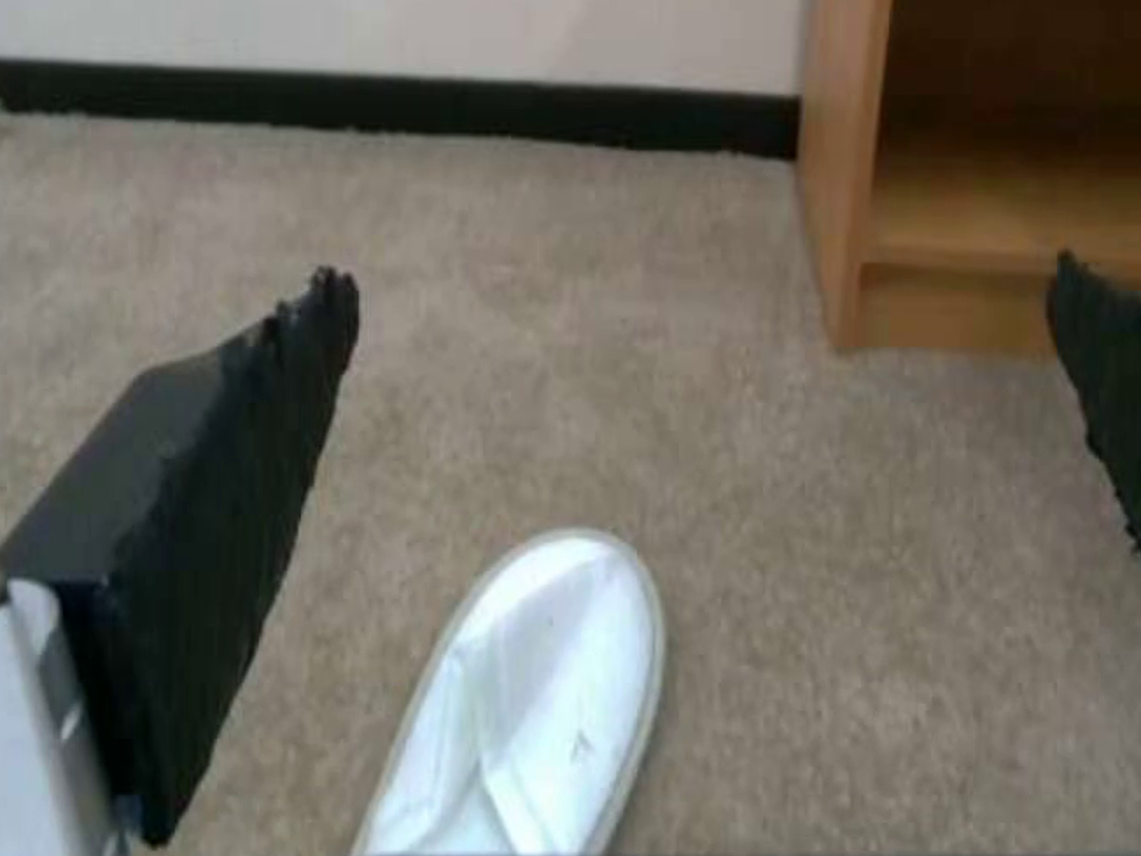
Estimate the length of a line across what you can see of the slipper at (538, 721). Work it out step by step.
True size ≈ 10.8 cm
Edge pixels: (423, 675), (639, 761)
Apparent size = √((639 − 423)² + (761 − 675)²) = 232 px
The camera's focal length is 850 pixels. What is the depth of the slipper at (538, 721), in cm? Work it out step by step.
Depth = focal length × true size ÷ apparent size = 850 × 10.8 ÷ 232 = 39.6 cm
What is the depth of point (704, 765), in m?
0.40
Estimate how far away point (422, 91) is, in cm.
93.5
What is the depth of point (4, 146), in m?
0.90
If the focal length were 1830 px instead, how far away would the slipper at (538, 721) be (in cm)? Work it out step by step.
Depth = focal length × true size ÷ apparent size = 1830 × 10.8 ÷ 232 = 85.2 cm
